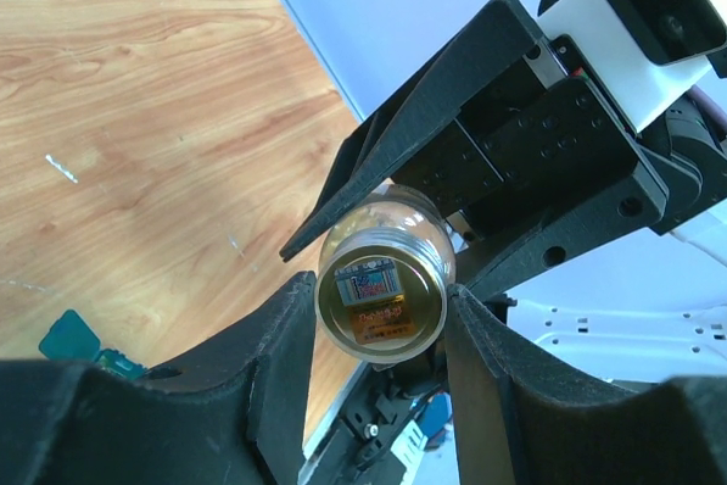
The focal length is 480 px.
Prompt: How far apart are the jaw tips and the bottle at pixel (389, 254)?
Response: It measures 1.9 centimetres.

